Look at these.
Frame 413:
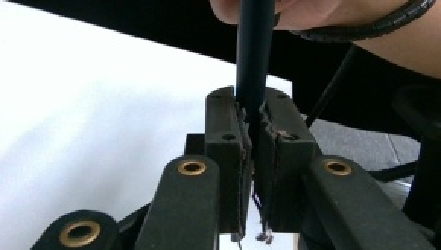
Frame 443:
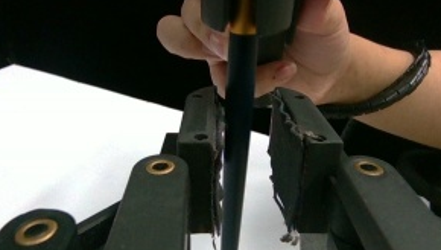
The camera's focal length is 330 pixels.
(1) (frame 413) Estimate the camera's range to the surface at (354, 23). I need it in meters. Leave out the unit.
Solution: 0.237
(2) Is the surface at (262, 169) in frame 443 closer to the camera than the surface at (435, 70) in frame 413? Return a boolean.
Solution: false
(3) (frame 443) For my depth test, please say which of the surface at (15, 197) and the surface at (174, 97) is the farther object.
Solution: surface at (174, 97)
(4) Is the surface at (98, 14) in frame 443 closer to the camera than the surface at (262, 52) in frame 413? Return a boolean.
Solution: false
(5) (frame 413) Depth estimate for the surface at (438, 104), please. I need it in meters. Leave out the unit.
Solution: 0.344
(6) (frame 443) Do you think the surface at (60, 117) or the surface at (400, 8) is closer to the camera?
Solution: surface at (60, 117)
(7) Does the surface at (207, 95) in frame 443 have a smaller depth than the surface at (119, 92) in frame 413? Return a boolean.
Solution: true
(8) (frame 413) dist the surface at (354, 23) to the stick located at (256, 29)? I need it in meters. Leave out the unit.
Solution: 0.184
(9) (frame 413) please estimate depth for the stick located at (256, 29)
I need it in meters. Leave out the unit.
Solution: 0.084
